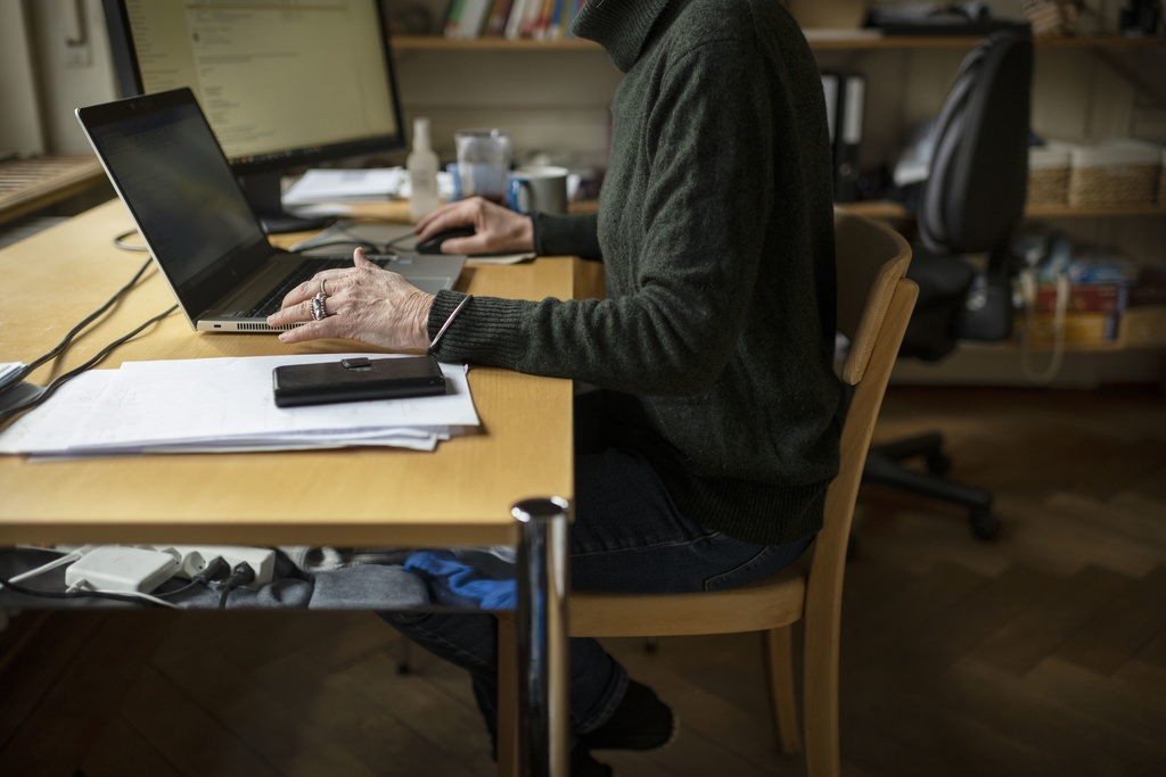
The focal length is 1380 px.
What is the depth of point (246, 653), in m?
1.848
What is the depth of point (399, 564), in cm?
106.8
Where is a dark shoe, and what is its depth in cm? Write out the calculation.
Position in the image: (633, 724)
Endpoints: (576, 747), (671, 710)
Size in the image = sqrt((671 - 576)^2 + (747 - 710)^2) = 102 px
Actual size ≈ 10.6 cm
Depth = focal length * actual size / size in the image = 1380 * 10.6 / 102 = 143.4 cm
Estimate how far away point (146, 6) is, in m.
1.536
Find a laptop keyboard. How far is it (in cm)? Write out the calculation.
Position in the image: (300, 279)
Endpoints: (243, 313), (389, 256)
Size in the image = sqrt((389 - 243)^2 + (313 - 256)^2) = 157 px
Actual size ≈ 16.3 cm
Depth = focal length * actual size / size in the image = 1380 * 16.3 / 157 = 143.3 cm
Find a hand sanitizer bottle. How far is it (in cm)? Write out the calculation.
Position in the image: (423, 172)
Endpoints: (421, 118), (423, 215)
Size in the image = sqrt((423 - 421)^2 + (215 - 118)^2) = 97 px
Actual size ≈ 12.8 cm
Depth = focal length * actual size / size in the image = 1380 * 12.8 / 97 = 182.1 cm
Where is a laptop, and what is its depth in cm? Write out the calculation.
Position in the image: (210, 216)
Endpoints: (77, 118), (437, 290)
Size in the image = sqrt((437 - 77)^2 + (290 - 118)^2) = 399 px
Actual size ≈ 39.7 cm
Depth = focal length * actual size / size in the image = 1380 * 39.7 / 399 = 137.3 cm
